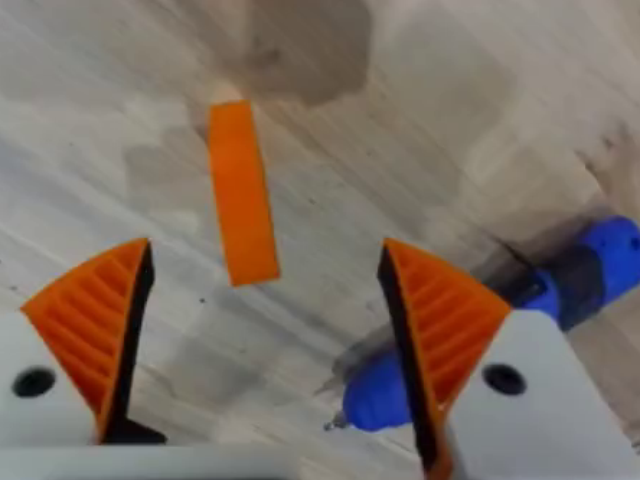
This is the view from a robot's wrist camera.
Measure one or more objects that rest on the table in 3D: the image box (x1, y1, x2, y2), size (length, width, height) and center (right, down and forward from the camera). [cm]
- orange rectangular block: [208, 101, 280, 287]; [4.2, 2.1, 9.1]; [-3.5, -2.7, 22.8] cm

